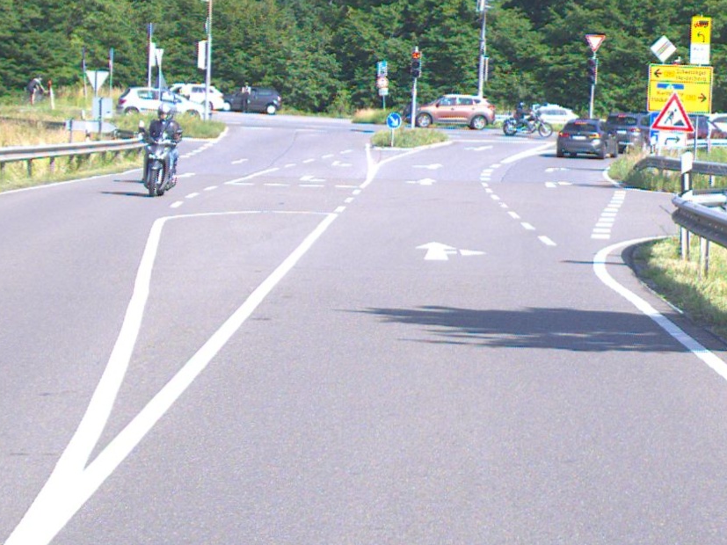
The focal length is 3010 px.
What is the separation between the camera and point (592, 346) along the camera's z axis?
20528 millimetres

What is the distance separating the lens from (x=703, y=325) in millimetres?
22876

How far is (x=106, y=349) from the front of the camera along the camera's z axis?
19.8 metres

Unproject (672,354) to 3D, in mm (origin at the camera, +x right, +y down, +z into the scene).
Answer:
(2039, 539, 19856)

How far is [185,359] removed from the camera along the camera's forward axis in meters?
19.0

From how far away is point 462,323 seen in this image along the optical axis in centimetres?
2279

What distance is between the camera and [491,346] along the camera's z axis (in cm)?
2042

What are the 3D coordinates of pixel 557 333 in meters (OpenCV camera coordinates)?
(1.41, 0.44, 21.88)

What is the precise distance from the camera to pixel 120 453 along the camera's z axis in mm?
14016

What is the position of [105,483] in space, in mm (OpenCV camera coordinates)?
(-1079, 879, 12714)

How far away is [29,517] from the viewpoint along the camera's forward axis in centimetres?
1169

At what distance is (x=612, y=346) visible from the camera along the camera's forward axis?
20.6 meters
